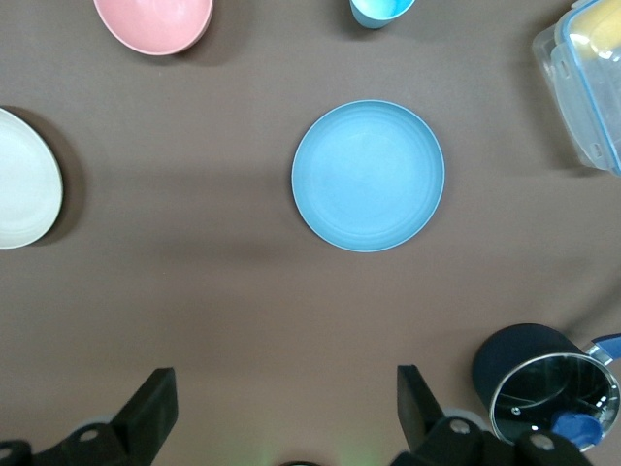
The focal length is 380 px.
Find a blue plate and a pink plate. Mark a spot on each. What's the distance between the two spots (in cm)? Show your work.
Blue plate: at (367, 175), depth ≈ 51.3 cm
Pink plate: at (151, 26), depth ≈ 46.0 cm
Difference in the image plane ≈ 32.5 cm
Depth difference = 51.3 − 46.0 = 5.3 cm
Total distance = √(difference in the image plane² + depth difference²) = √(32.5² + 5.3²) = 32.9 cm
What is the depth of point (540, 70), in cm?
47.1
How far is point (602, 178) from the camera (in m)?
0.51
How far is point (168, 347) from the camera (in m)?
0.59
